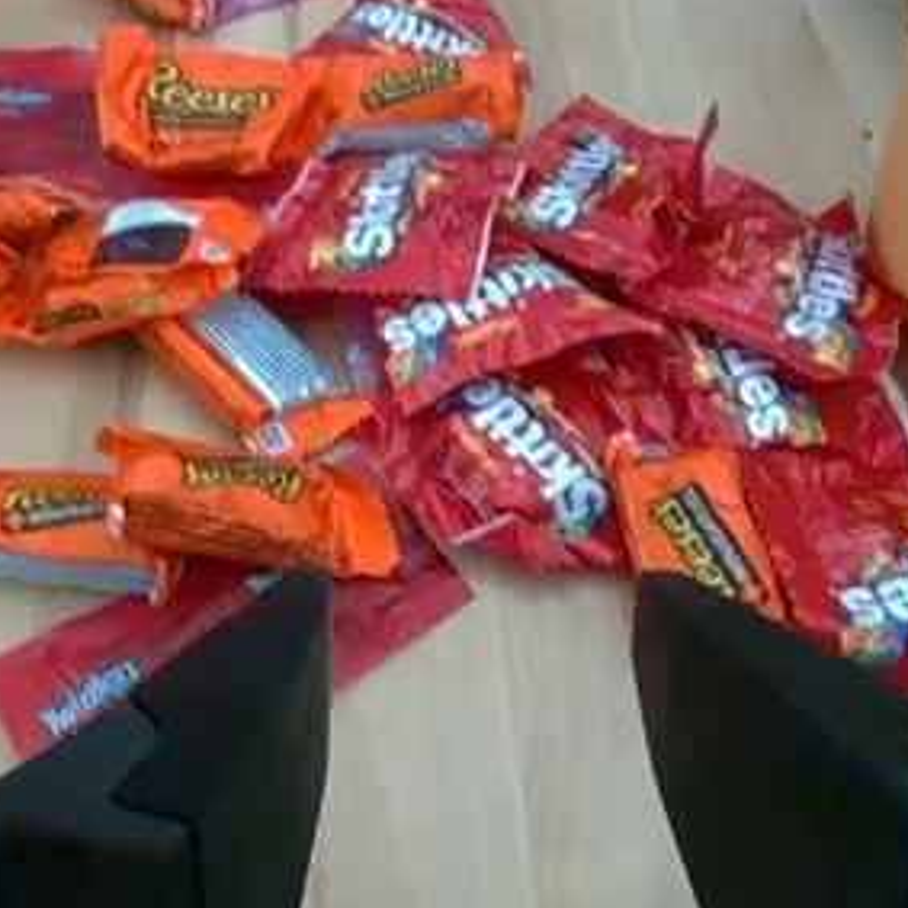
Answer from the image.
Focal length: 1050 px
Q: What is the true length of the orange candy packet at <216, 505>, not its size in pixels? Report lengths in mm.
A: 70mm
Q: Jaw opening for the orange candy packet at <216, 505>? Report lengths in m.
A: 0.025m
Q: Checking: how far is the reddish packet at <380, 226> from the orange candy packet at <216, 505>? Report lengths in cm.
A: 9.8cm
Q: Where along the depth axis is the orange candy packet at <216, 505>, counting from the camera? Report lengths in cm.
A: 24.7cm
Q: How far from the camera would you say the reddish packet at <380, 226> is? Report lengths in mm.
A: 297mm
